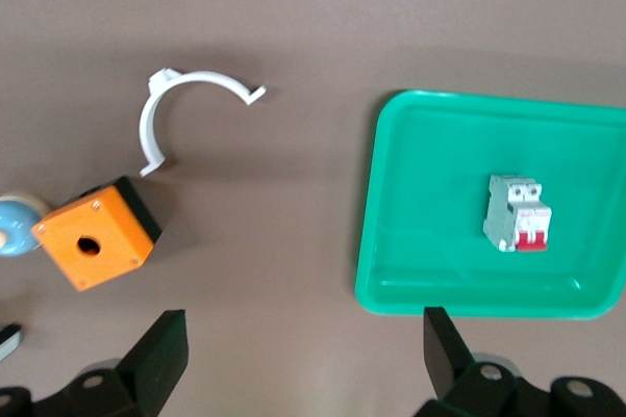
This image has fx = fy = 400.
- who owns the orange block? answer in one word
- unknown
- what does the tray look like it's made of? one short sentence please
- it looks like it's made of smooth plastic.
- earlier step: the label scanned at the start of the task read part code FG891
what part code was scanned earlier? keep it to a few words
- part code FG891
- distance from camera to the white-grey circuit breaker seen at [517, 213]? Report lengths in inches.
- 16 inches
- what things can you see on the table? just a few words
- green tray, circuit breaker, orange block, white curved clip, round blue object
- The white-grey circuit breaker seen at [517, 213] sits on which side of the fingers, left or right?
- Right
